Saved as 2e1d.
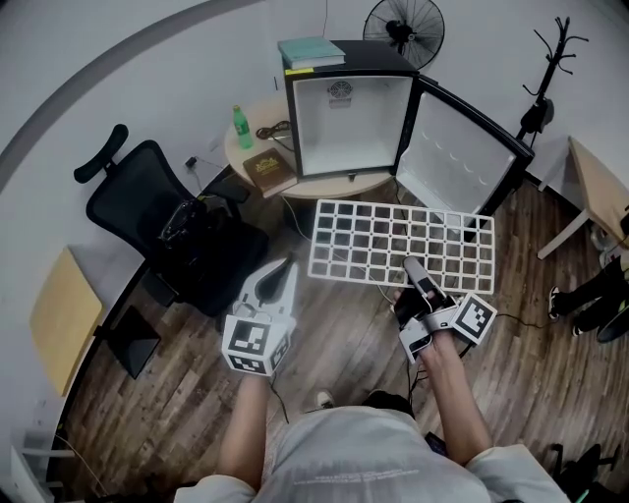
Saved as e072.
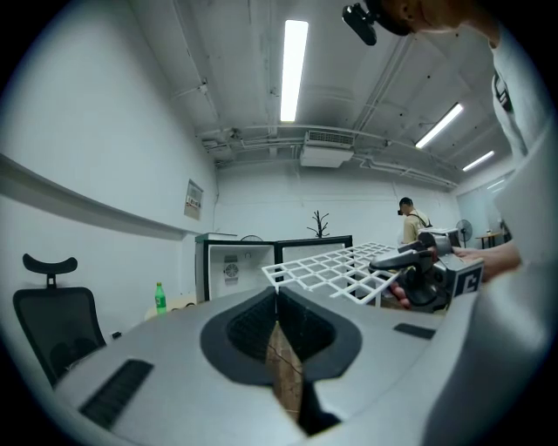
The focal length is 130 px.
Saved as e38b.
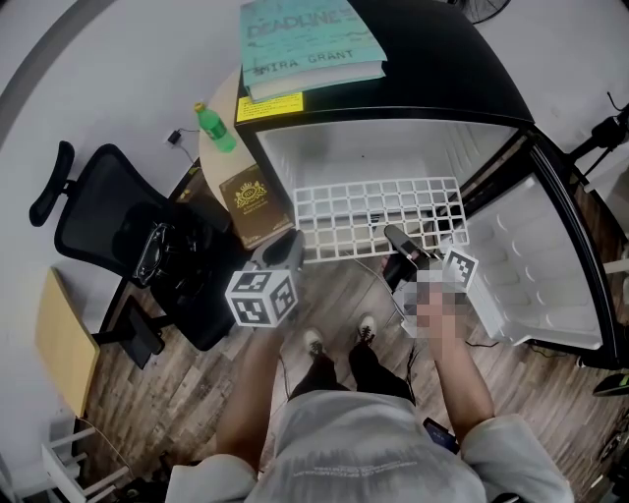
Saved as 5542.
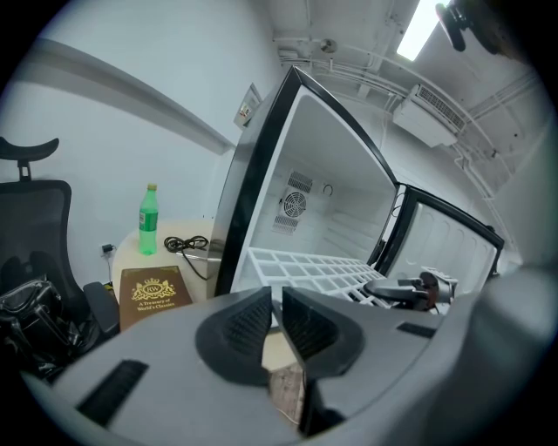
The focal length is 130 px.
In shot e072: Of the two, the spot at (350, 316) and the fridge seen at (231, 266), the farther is the fridge seen at (231, 266).
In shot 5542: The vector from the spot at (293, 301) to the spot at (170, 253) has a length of 0.5 metres.
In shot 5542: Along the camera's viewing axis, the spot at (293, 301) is 0.1 metres out.
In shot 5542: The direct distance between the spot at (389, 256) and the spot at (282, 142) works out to 0.4 metres.
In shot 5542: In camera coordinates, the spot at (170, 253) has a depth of 0.4 metres.
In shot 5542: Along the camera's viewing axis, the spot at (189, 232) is 0.6 metres out.
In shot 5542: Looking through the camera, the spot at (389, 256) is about 0.3 metres away.
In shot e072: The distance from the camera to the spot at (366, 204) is 2.5 metres.
